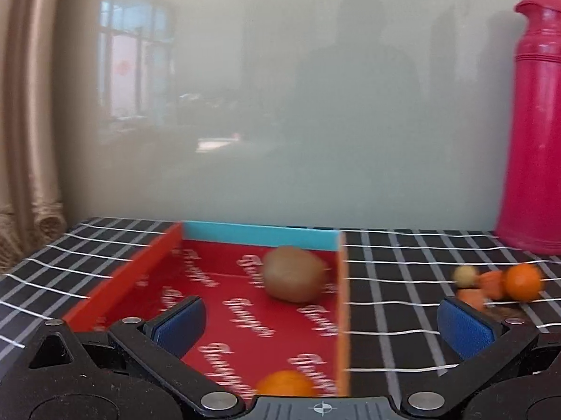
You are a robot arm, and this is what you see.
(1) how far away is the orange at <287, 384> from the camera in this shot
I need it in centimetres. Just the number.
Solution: 17.3
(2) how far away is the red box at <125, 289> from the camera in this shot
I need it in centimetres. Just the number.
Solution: 24.2
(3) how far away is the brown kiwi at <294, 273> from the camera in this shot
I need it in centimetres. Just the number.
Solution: 30.7
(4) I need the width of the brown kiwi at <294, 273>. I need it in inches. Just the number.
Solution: 2.4
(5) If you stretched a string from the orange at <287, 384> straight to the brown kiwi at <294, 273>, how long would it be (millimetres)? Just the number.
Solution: 139
